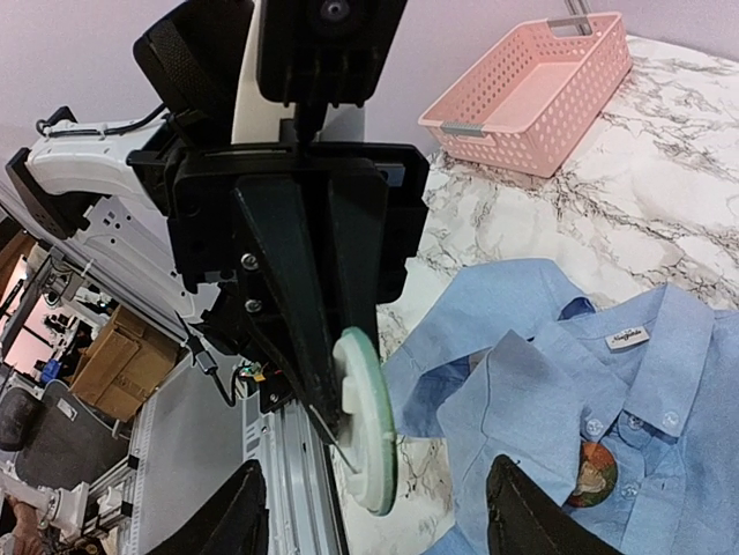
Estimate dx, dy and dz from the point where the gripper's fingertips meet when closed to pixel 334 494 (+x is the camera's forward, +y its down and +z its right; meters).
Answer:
(0.268, 0.170, -0.040)

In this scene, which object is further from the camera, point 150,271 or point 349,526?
point 150,271

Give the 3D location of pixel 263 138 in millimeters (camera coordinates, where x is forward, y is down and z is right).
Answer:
(136, -51, -40)

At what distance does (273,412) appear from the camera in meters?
0.51

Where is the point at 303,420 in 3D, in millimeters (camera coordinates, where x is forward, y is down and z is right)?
(463, 179, -85)

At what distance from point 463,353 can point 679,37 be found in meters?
0.57

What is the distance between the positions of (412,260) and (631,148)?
0.30m

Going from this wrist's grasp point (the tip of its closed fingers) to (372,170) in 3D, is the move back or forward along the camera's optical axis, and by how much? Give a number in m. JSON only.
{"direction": "forward", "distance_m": 0.034}

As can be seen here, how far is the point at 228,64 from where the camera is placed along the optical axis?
0.16m

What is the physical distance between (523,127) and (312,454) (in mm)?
427

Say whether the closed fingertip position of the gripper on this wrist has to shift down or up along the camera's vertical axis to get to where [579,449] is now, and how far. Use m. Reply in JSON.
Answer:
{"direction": "down", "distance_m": 0.034}

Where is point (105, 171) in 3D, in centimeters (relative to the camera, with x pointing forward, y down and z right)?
(24.9, -8.0, -20.4)

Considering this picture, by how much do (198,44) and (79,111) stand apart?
1.689 feet

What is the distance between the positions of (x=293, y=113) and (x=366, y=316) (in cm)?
7.8

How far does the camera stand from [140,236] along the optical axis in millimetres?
407

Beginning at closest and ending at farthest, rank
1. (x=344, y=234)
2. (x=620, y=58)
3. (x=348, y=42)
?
(x=348, y=42)
(x=344, y=234)
(x=620, y=58)

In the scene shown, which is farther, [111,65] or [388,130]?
[388,130]

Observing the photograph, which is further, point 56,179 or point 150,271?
point 150,271

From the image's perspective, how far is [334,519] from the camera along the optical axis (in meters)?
0.34

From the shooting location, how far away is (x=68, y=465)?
1.10 metres

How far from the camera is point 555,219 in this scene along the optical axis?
0.38 meters

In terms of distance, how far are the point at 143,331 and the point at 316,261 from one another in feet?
2.67

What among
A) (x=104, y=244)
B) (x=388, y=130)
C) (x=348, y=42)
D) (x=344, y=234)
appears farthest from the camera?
(x=388, y=130)

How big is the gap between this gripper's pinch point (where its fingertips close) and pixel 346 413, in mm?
25

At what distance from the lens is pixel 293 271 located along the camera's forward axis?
10.4cm

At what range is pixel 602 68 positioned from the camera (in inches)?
15.72

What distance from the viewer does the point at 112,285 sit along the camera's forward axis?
664 millimetres
